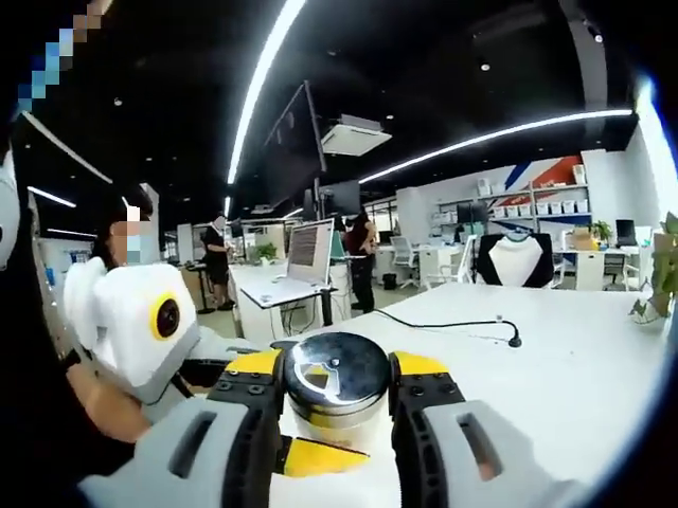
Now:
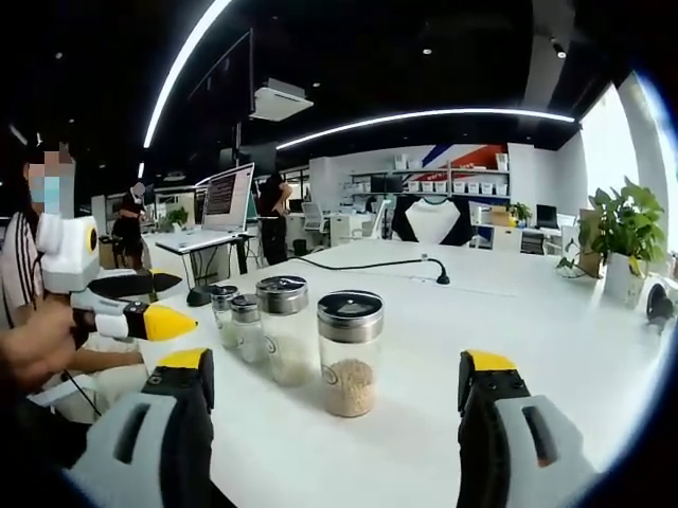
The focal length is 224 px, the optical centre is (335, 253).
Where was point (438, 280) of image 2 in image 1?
[510, 343]
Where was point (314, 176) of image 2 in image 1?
[401, 207]
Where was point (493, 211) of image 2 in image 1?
[576, 234]
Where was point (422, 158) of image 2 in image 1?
[504, 180]
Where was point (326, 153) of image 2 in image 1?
[411, 184]
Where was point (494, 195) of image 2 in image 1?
[576, 213]
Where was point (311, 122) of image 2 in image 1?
[393, 153]
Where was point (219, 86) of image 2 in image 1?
[288, 140]
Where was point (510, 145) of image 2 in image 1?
[583, 154]
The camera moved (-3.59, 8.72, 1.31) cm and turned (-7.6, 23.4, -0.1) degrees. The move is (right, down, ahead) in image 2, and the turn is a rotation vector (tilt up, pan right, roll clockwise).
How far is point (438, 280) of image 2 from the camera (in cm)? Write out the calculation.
In image 1: (510, 343)
Lens distortion: too large to triangulate
Estimated depth ≈ 54.2 cm
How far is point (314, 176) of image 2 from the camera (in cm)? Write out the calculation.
In image 1: (401, 207)
Lens distortion: small
With the camera's turn undone = (401, 207) rotated by (7.6, -23.4, 0.1) degrees = (308, 177)
Shift in x = 308 - 314 = -6 px, too small to triangulate
Estimated depth ≈ 587.7 cm
